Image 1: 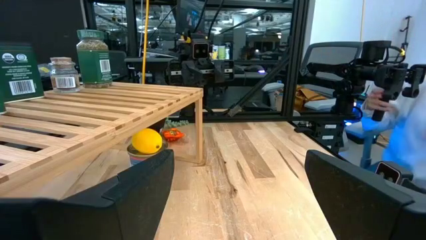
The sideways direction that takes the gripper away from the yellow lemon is right.
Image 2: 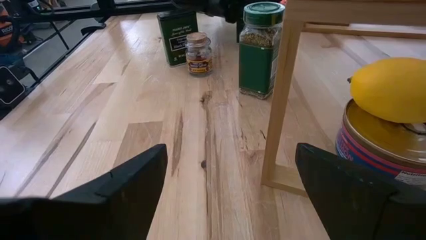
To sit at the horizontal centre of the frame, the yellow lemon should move left.
